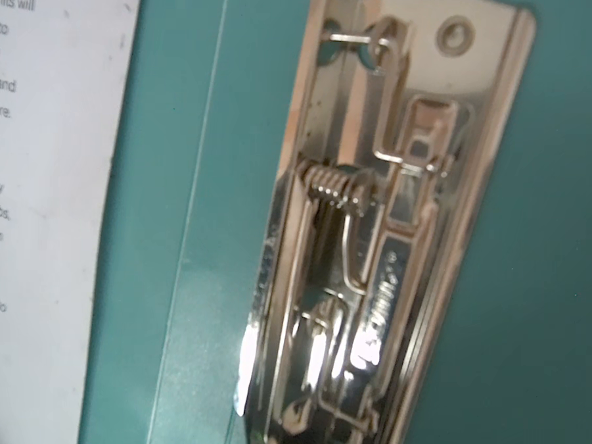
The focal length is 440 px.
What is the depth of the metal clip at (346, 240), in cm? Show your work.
True span ≈ 3.5 cm
Edge pixels: (269, 215), (456, 276)
Span in the image = √((456 − 269)² + (276 − 215)²) = 197 px
Depth = focal length × true span ÷ span in the image = 440 × 3.5 ÷ 197 = 7.8 cm
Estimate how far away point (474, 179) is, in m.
0.075
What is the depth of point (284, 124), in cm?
9.2
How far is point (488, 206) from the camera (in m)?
0.079
